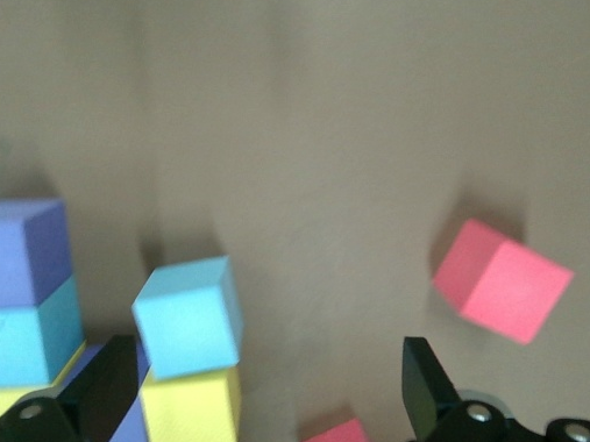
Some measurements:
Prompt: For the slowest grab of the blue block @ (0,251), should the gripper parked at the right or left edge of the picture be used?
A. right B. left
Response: A.

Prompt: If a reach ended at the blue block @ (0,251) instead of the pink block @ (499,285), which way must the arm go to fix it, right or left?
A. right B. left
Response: A.

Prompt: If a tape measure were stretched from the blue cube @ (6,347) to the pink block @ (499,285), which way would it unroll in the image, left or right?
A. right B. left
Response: A.

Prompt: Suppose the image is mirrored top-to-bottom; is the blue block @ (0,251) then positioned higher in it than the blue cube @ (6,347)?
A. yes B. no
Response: B.

